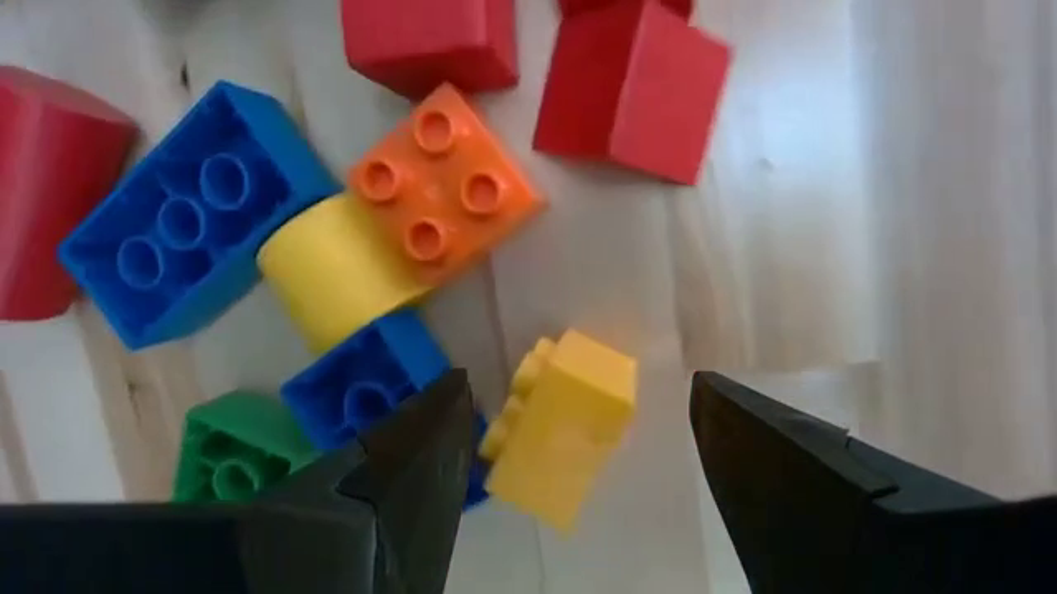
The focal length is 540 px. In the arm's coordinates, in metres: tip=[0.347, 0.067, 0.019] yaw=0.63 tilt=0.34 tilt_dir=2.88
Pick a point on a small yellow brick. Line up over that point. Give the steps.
Small yellow brick: at (562, 424)
Where the gripper would land: (587, 390)
Gap right in the image: about -0.004 m
Gap up in the image: about -0.006 m
Image right, in the arm's axes = (cos(yaw), sin(yaw)) = (cos(0.63), sin(0.63)) = (0.808, 0.589)
Image up, in the arm's axes = (-sin(yaw), cos(yaw)) = (-0.589, 0.808)
Move = gap right * image right + gap up * image up = -0.004 * (0.808, 0.589) + (-0.006) * (-0.589, 0.808) = (0.000, -0.007) m
Goal = tip + move = (0.347, 0.067) + (0.000, -0.007) = (0.347, 0.060) m
Distance to move = sqrt(0.000^2 + (-0.007)^2) = 0.007 m
Lined up before moving (within 0.02 m)? 0.007 < 0.02, so yes
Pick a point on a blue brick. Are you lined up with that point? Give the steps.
Blue brick: at (372, 383)
Where the gripper would land: (587, 390)
Gap right in the image: about -0.048 m
Gap up in the image: about -0.002 m
Image right, in the arm's axes = (cos(yaw), sin(yaw)) = (cos(0.63), sin(0.63)) = (0.808, 0.589)
Image up, in the arm's axes = (-sin(yaw), cos(yaw)) = (-0.589, 0.808)
Move = gap right * image right + gap up * image up = -0.048 * (0.808, 0.589) + (-0.002) * (-0.589, 0.808) = (-0.038, -0.030) m
Goal = tip + move = (0.347, 0.067) + (-0.038, -0.030) = (0.309, 0.037) m
Distance to move = sqrt((-0.038)^2 + (-0.030)^2) = 0.048 m
Lined up (within 0.02 m)? 0.048 >= 0.02, so no
